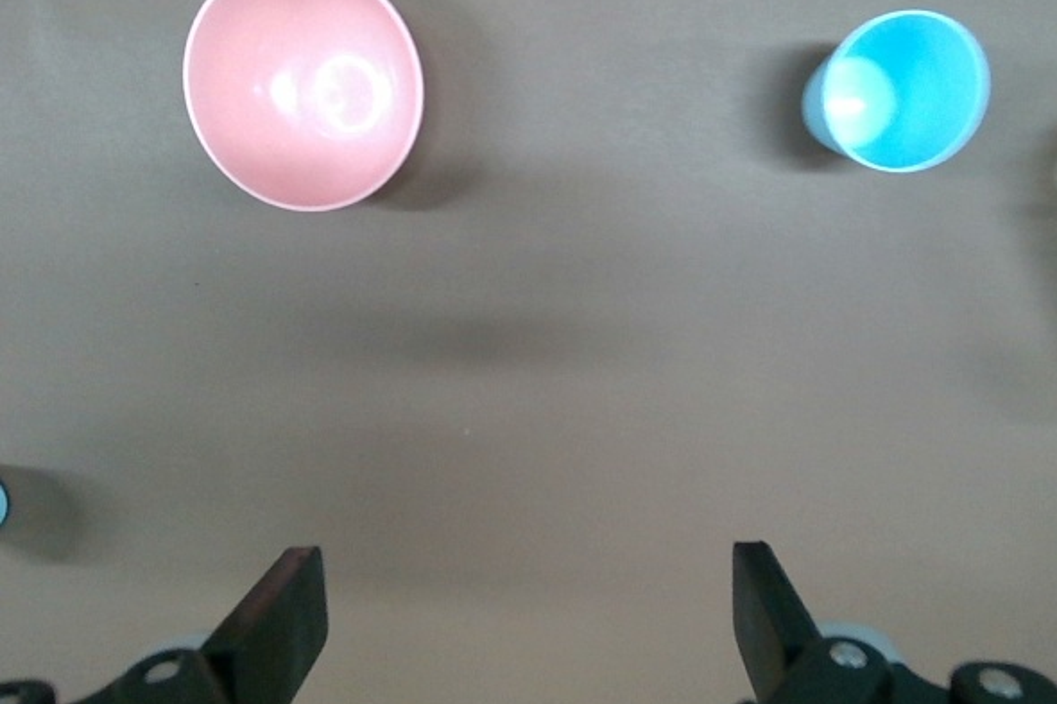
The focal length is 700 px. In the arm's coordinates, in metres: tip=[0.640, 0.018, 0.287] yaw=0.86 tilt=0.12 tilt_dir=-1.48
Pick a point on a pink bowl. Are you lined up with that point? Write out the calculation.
Pink bowl: pixel (300, 60)
Where the gripper would land: (593, 303)
Gap right in the picture: about -0.170 m
Gap up in the picture: about 0.150 m
Picture right, in the arm's axes = (cos(yaw), sin(yaw)) = (cos(0.86), sin(0.86)) = (0.652, 0.758)
Picture up, in the arm's axes = (-sin(yaw), cos(yaw)) = (-0.758, 0.652)
Move = gap right * picture right + gap up * picture up = -0.170 * (0.652, 0.758) + 0.150 * (-0.758, 0.652) = (-0.225, -0.031) m
New position = tip + move = (0.640, 0.018) + (-0.225, -0.031) = (0.415, -0.013) m
Distance to move = sqrt((-0.225)^2 + (-0.031)^2) = 0.227 m
Lined up (within 0.02 m)? 0.227 >= 0.02, so no
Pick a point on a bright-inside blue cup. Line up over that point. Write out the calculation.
Bright-inside blue cup: pixel (898, 99)
Where the gripper would land: (593, 303)
Gap right in the picture: about 0.179 m
Gap up in the picture: about 0.124 m
Picture right, in the arm's axes = (cos(yaw), sin(yaw)) = (cos(0.86), sin(0.86)) = (0.652, 0.758)
Picture up, in the arm's axes = (-sin(yaw), cos(yaw)) = (-0.758, 0.652)
Move = gap right * picture right + gap up * picture up = 0.179 * (0.652, 0.758) + 0.124 * (-0.758, 0.652) = (0.023, 0.217) m
New position = tip + move = (0.640, 0.018) + (0.023, 0.217) = (0.663, 0.235) m
Distance to move = sqrt(0.023^2 + 0.217^2) = 0.218 m
Lined up before the move (within 0.02 m)? 0.218 >= 0.02, so no
